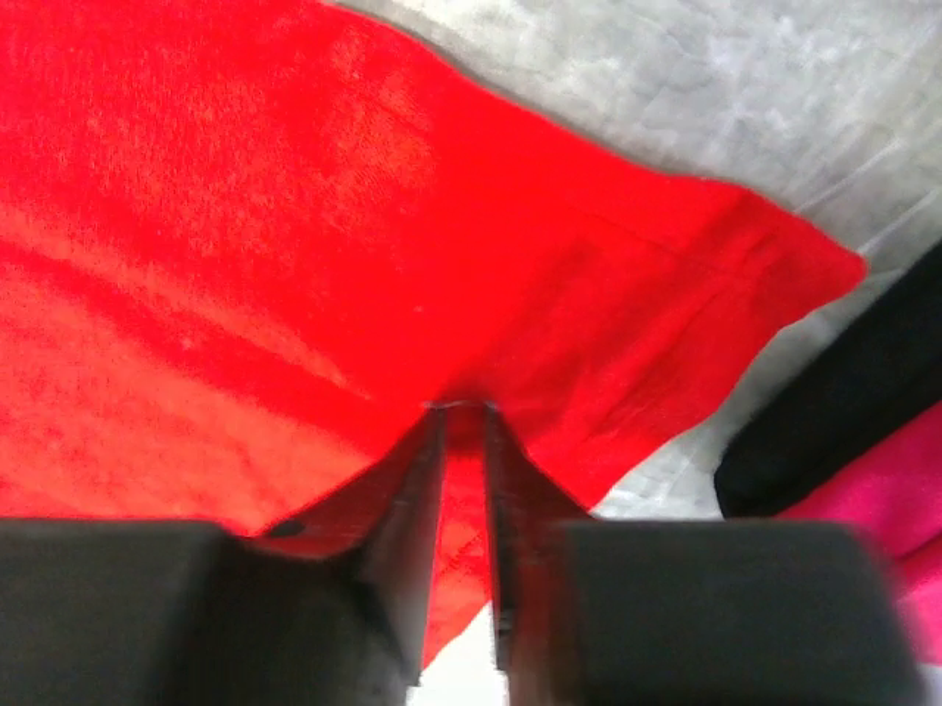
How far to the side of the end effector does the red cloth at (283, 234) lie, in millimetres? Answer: left 34 millimetres
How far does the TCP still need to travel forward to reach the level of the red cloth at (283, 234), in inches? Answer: 0.4 inches
